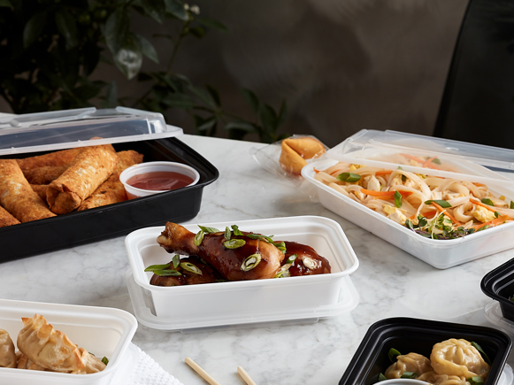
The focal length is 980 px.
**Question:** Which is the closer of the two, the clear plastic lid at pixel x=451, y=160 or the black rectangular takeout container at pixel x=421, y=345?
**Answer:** the black rectangular takeout container

